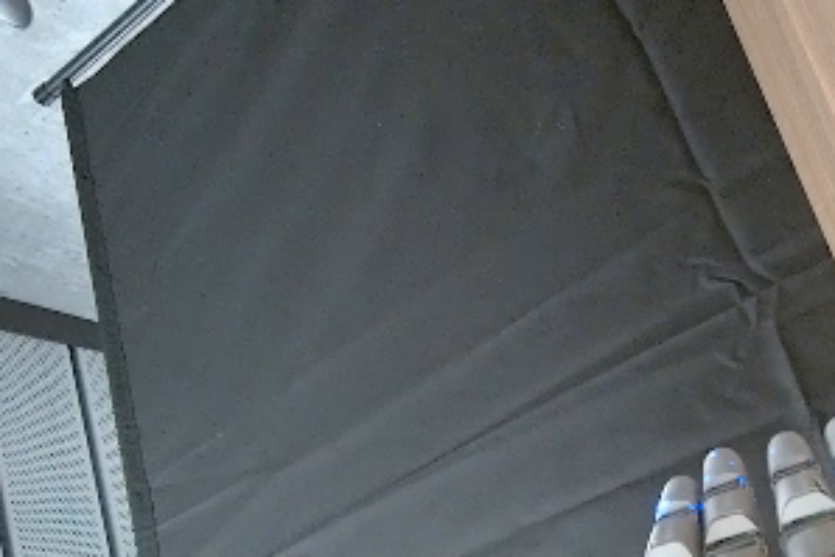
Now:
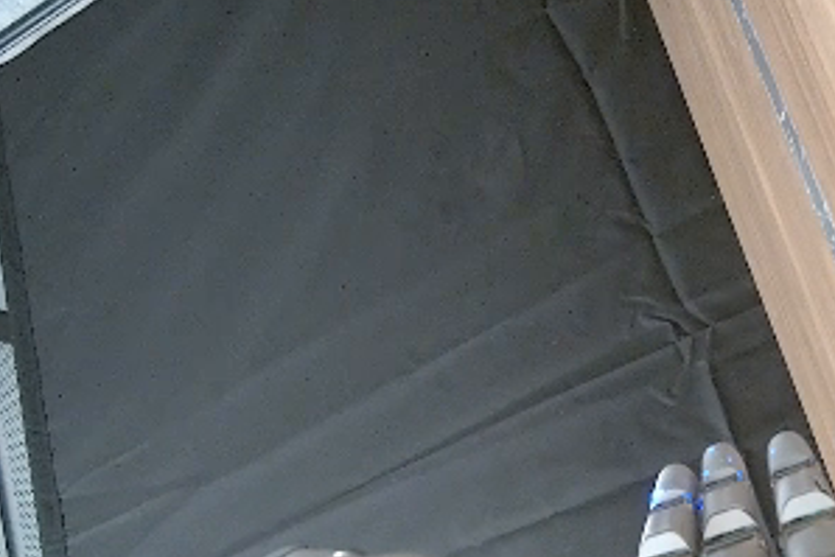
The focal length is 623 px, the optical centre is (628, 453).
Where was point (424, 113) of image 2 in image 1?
[475, 88]
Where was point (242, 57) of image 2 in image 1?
[299, 51]
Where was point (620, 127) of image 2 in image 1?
[675, 83]
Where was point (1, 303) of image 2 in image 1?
[93, 312]
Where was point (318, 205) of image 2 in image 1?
[375, 190]
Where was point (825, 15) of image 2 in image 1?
out of view
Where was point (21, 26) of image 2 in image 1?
[99, 44]
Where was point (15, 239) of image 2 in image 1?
[101, 245]
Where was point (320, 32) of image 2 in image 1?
[372, 18]
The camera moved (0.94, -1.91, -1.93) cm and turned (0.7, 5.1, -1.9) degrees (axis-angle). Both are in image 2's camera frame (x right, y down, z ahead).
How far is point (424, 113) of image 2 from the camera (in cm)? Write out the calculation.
In image 1: (475, 88)
Lens distortion: small, but non-square pixels can throw off triangulation
Estimated depth ≈ 69.6 cm
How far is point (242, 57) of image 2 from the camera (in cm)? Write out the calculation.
In image 1: (299, 51)
Lens distortion: small, but non-square pixels can throw off triangulation
Estimated depth ≈ 75.8 cm
